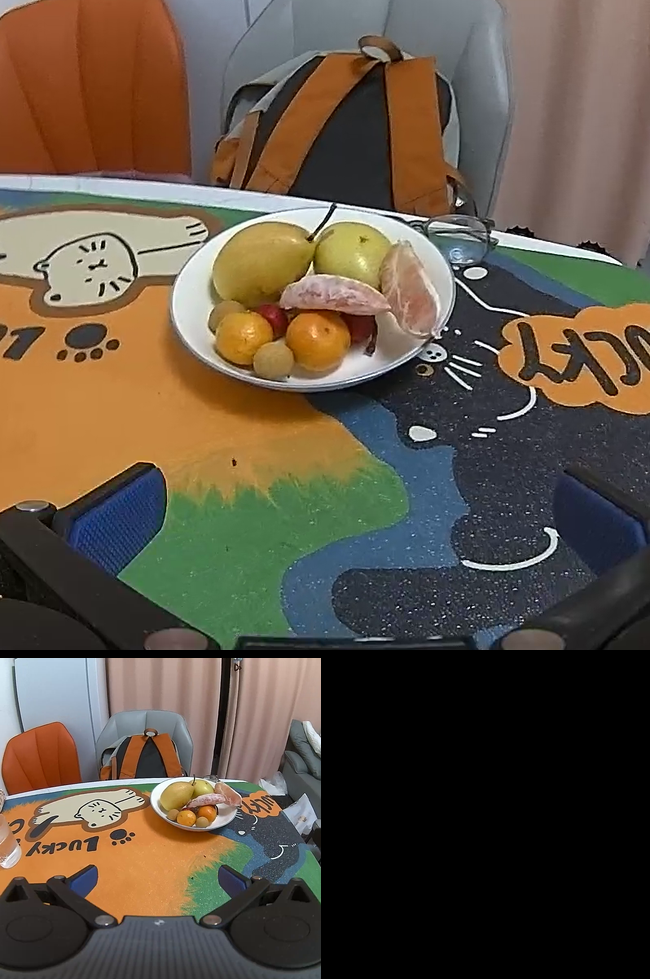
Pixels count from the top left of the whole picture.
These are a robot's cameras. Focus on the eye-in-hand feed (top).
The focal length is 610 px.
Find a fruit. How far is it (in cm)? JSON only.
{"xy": [305, 298], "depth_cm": 40.3}
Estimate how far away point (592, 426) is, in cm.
38.6
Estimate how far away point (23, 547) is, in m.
0.072
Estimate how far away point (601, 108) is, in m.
1.450
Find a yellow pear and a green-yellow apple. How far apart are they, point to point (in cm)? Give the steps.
Yellow pear: pixel (258, 258), depth: about 43.5 cm
Green-yellow apple: pixel (352, 250), depth: about 43.3 cm
Offset across the image: about 6.8 cm
Depth offset = 43.5 - 43.3 = 0.2 cm
Straight-line distance = sqrt(offset across the image^2 + depth offset^2) = sqrt(6.8^2 + 0.2^2) = 6.8 cm
